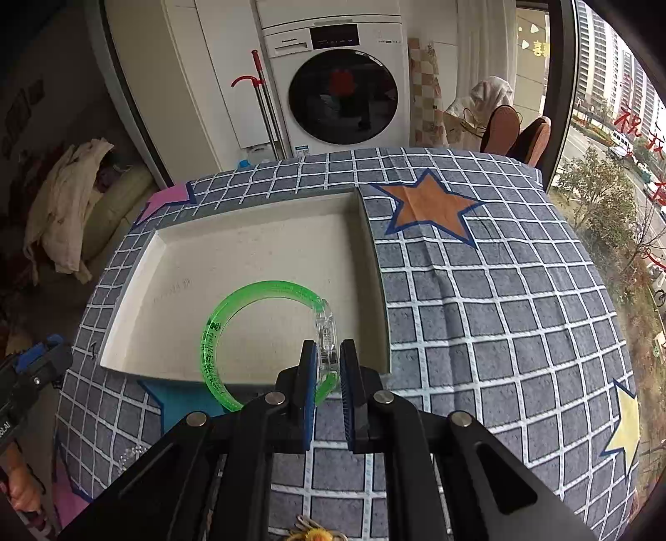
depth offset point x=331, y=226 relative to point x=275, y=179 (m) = -0.086
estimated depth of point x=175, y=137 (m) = 0.779
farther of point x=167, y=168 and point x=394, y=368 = point x=167, y=168
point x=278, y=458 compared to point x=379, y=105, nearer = point x=278, y=458
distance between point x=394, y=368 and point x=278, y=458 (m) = 0.113
